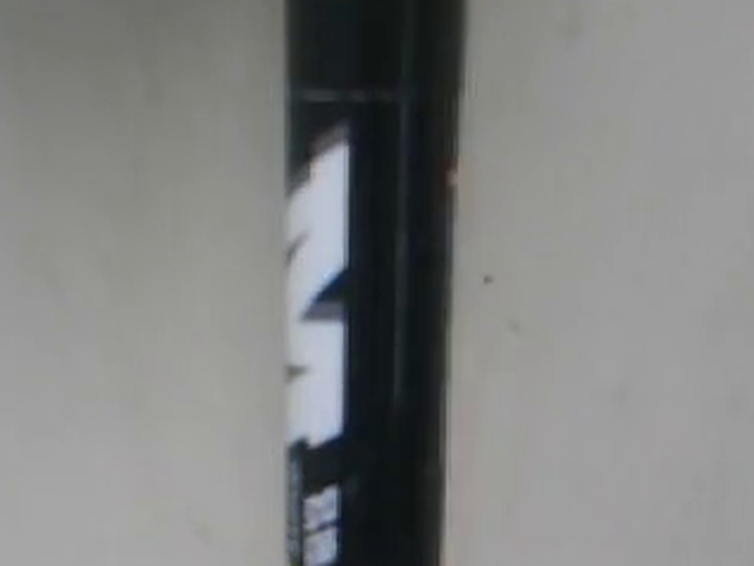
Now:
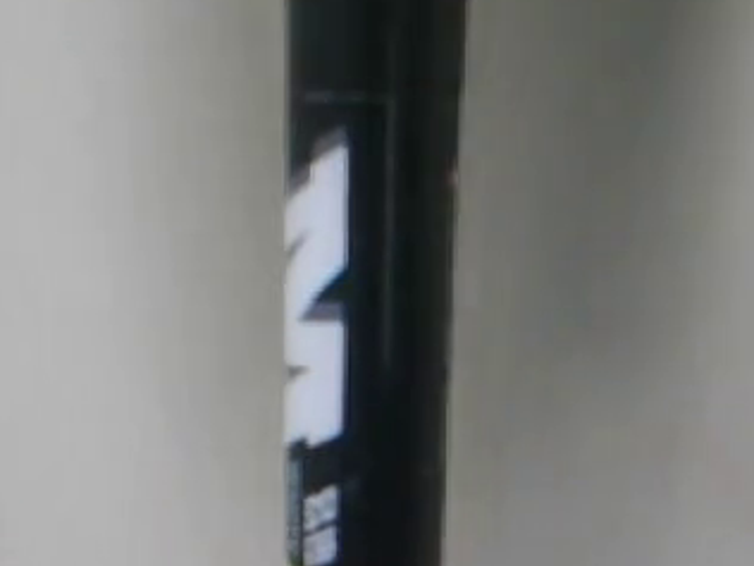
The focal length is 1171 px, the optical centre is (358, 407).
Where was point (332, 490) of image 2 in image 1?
moved
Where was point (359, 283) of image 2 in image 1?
moved
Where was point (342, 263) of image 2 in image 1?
moved
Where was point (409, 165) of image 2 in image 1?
moved
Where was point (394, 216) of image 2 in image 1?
moved
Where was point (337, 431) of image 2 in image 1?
moved
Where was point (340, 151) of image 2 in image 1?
moved
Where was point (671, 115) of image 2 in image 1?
out of view
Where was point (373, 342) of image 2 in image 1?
moved
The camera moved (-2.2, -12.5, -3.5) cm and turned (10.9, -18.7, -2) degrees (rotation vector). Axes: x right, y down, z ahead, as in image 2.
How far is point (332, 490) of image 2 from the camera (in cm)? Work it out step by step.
In image 1: it moved, so can't triangulate
Depth ≈ 9.1 cm
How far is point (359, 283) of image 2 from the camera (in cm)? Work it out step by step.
In image 1: it moved, so can't triangulate
Depth ≈ 8.6 cm
